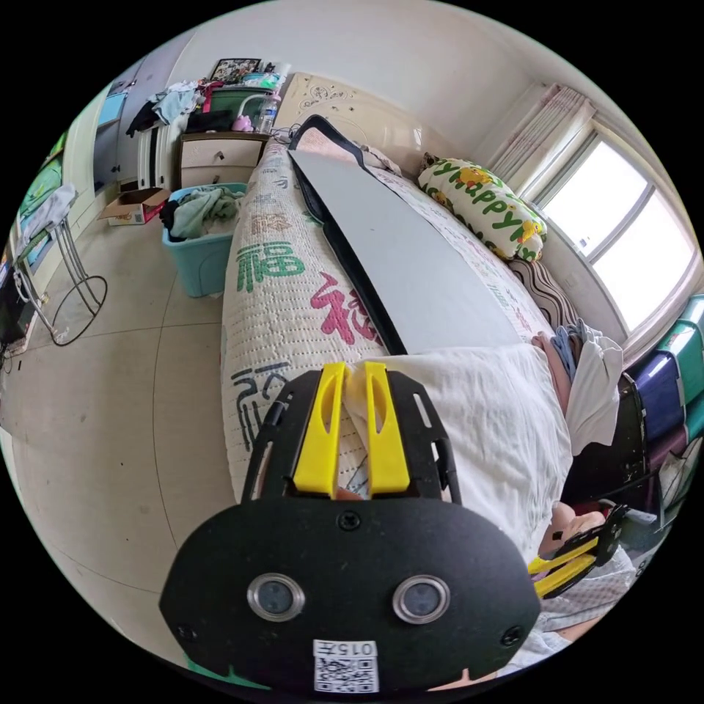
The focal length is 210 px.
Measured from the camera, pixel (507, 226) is 100.2 cm away.
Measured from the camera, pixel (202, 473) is 45.1 cm away.
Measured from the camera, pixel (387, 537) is 4.0 cm away.
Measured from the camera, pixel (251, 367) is 18.8 cm away.
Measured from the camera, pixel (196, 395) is 54.3 cm away.
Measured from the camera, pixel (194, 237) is 50.9 cm away.
